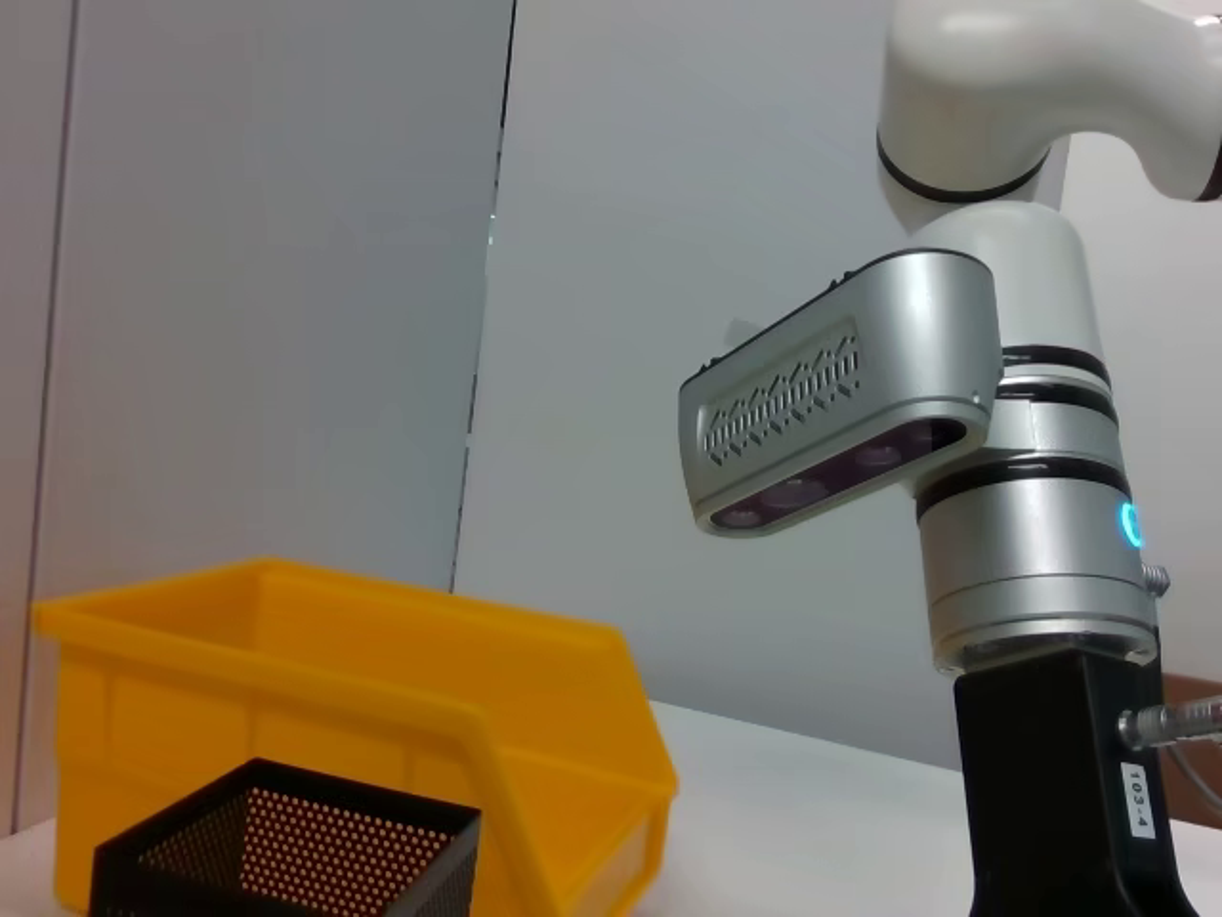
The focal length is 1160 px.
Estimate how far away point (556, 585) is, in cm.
88.9
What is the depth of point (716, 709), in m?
0.874
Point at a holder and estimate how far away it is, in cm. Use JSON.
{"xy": [289, 858], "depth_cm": 33.7}
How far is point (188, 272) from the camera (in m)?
0.562
